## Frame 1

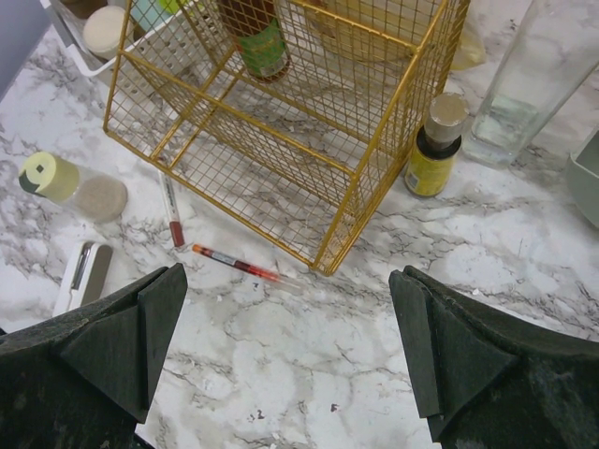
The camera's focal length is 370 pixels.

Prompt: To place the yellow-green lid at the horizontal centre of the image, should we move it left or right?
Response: Right.

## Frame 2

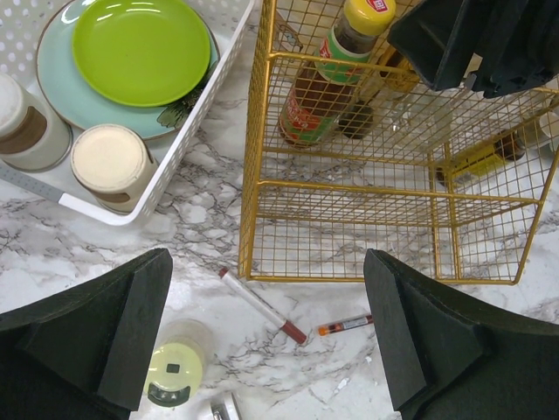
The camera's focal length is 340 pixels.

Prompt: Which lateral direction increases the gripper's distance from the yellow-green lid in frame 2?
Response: Left.

